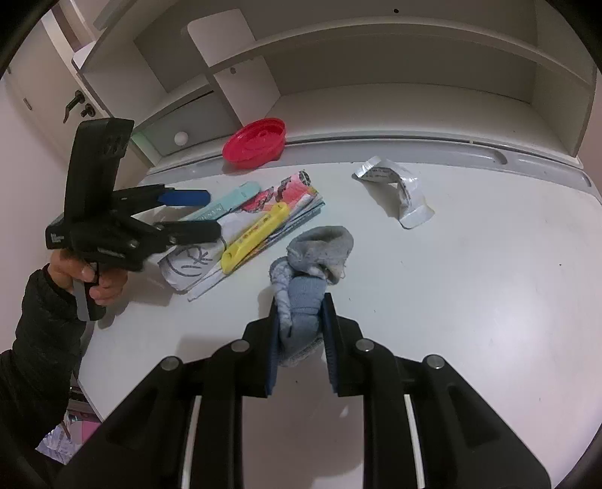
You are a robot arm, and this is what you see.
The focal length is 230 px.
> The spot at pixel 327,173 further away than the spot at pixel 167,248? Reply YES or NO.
YES
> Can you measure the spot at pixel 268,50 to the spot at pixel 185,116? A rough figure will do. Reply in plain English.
It comes to 19 cm.
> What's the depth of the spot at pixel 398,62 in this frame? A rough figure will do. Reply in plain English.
About 25 cm from the camera.
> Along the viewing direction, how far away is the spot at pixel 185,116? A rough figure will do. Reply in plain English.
Maybe 29 cm.
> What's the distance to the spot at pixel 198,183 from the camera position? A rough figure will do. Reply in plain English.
It's about 29 cm away.
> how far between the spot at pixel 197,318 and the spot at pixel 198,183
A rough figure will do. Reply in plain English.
It comes to 19 cm.
